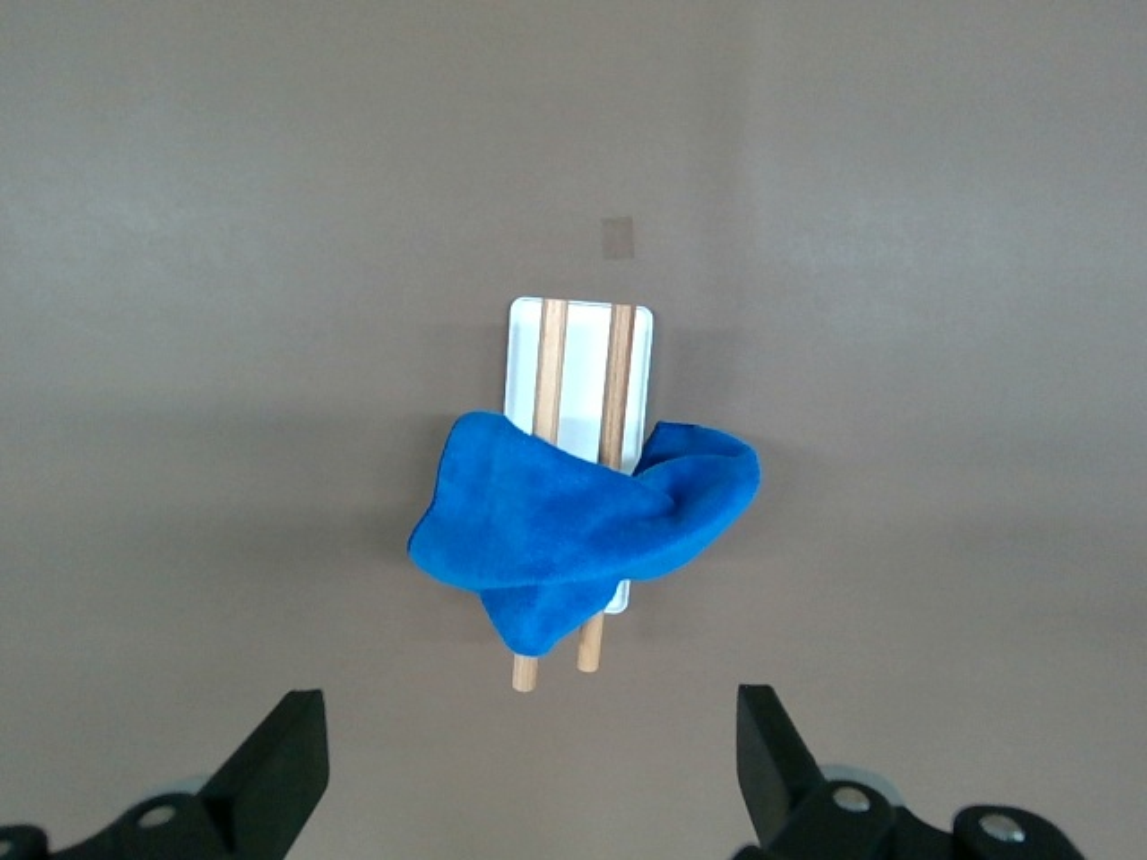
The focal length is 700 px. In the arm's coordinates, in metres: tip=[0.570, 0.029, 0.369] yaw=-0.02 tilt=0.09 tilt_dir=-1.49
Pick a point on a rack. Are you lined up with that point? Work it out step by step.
Rack: at (577, 350)
Going straight down, the gripper lands at: (557, 477)
Gap right in the image ~ 0.013 m
Gap up in the image ~ 0.068 m
Image right, in the arm's axes = (cos(yaw), sin(yaw)) = (cos(-0.02), sin(-0.02)) = (1.000, -0.020)
Image up, in the arm's axes = (-sin(yaw), cos(yaw)) = (0.020, 1.000)
Move = gap right * image right + gap up * image up = 0.013 * (1.000, -0.020) + 0.068 * (0.020, 1.000) = (0.014, 0.068) m
Goal = tip + move = (0.570, 0.029) + (0.014, 0.068) = (0.584, 0.097) m
Length of the move = sqrt(0.014**2 + 0.068**2) = 0.069 m
Lined up (within 0.02 m)? 0.069 >= 0.02, so no
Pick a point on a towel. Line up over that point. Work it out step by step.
Towel: at (574, 520)
Going straight down, the gripper lands at: (557, 477)
Gap right in the image ~ 0.009 m
Gap up in the image ~ -0.023 m
Image right, in the arm's axes = (cos(yaw), sin(yaw)) = (cos(-0.02), sin(-0.02)) = (1.000, -0.020)
Image up, in the arm's axes = (-sin(yaw), cos(yaw)) = (0.020, 1.000)
Move = gap right * image right + gap up * image up = 0.009 * (1.000, -0.020) + (-0.023) * (0.020, 1.000) = (0.009, -0.023) m
Goal = tip + move = (0.570, 0.029) + (0.009, -0.023) = (0.579, 0.006) m
Length of the move = sqrt(0.009**2 + (-0.023)**2) = 0.025 m
Already lined up (within 0.02 m)? 0.025 >= 0.02, so no
